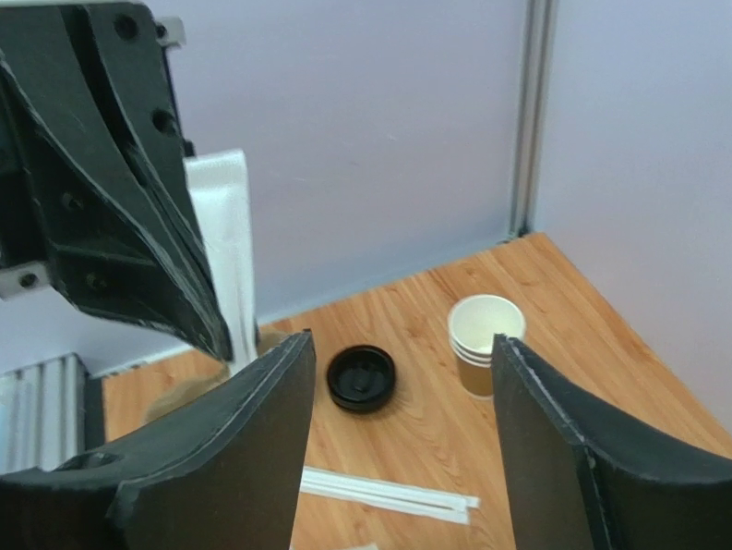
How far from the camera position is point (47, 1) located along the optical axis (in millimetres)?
198

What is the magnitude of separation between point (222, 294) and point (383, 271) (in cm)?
79.8

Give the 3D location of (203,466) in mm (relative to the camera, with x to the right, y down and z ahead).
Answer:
(-19, 23, 71)

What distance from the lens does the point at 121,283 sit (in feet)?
0.717

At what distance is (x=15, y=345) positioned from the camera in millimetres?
857

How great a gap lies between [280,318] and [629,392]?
0.522 meters

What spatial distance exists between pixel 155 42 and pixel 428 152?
2.245 feet

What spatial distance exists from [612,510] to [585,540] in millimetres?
12

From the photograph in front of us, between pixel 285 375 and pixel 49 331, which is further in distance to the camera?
pixel 49 331

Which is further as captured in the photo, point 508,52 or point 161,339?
point 161,339

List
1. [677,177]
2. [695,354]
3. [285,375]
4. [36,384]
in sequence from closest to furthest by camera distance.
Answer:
[285,375] → [677,177] → [695,354] → [36,384]

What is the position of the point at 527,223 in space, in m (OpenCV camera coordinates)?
(0.278, -0.089, 1.006)

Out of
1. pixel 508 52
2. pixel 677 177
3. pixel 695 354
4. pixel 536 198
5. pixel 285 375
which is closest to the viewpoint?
pixel 285 375

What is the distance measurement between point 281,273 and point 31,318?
341mm

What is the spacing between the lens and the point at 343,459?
723mm

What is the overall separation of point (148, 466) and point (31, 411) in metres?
0.878

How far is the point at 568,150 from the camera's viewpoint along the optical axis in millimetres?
837

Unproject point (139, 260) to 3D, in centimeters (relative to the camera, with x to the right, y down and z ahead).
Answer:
(-7.3, -0.5, 19.8)

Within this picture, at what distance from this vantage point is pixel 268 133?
76.3 cm

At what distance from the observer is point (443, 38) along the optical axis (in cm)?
76.1

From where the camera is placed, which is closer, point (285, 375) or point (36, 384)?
point (285, 375)

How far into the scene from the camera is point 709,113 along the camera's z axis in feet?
1.881

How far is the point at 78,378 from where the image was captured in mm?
865
